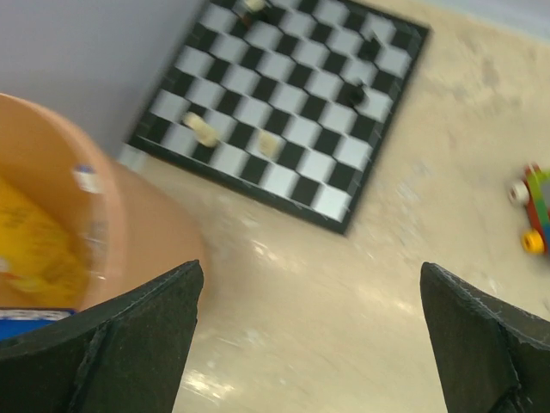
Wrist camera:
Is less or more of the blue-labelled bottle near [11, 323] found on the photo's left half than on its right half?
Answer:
more
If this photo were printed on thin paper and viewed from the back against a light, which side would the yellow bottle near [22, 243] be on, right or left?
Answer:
right
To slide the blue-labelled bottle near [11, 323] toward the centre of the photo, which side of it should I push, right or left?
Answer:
left
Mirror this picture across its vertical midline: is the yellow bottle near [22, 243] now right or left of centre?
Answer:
right
